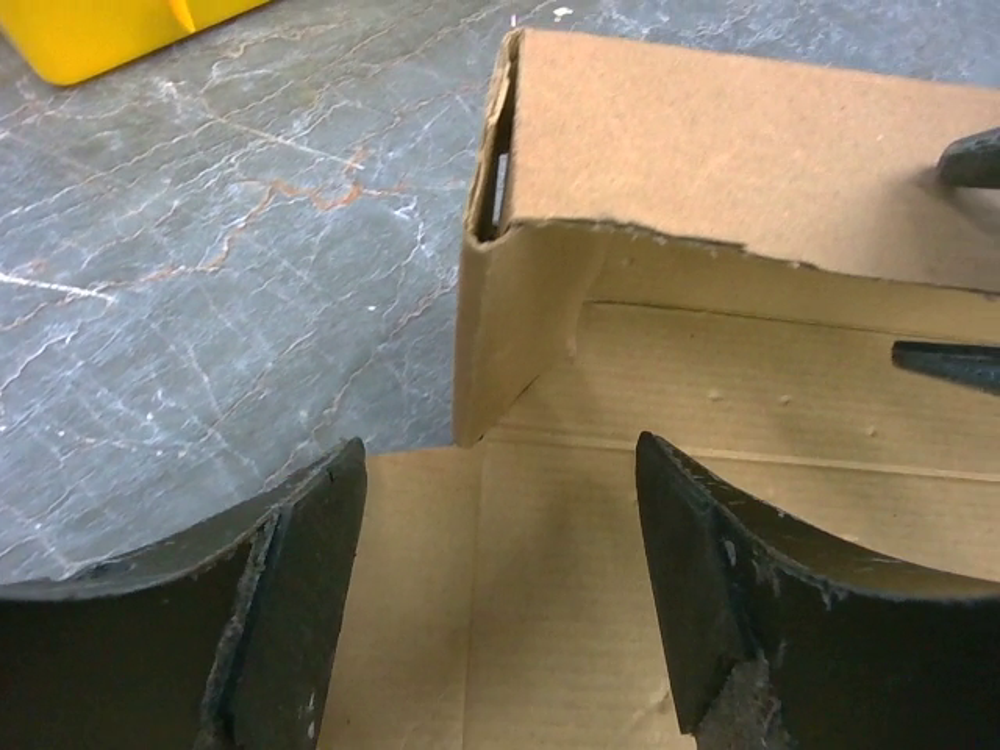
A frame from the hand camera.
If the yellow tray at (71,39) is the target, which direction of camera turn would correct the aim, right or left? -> left
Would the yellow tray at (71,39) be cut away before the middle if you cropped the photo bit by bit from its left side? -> yes
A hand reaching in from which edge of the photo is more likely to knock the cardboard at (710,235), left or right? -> right
